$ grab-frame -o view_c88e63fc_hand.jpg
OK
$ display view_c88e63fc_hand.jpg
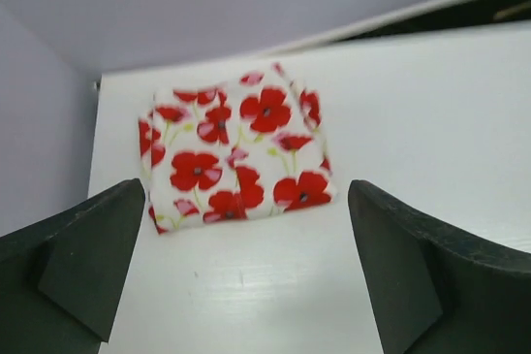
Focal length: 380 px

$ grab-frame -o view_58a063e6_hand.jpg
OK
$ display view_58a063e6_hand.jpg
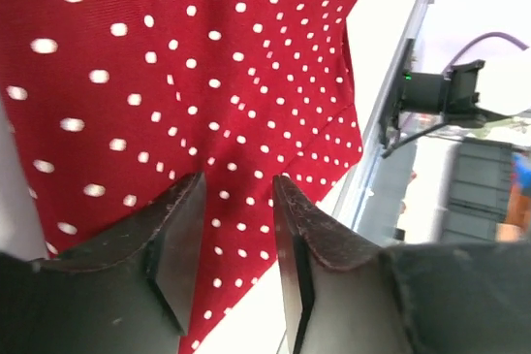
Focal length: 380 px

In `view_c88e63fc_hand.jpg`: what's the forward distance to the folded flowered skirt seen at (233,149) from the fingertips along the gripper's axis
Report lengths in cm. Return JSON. {"value_cm": 19.7}
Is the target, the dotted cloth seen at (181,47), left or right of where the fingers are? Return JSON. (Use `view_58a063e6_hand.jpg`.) {"value": "left"}
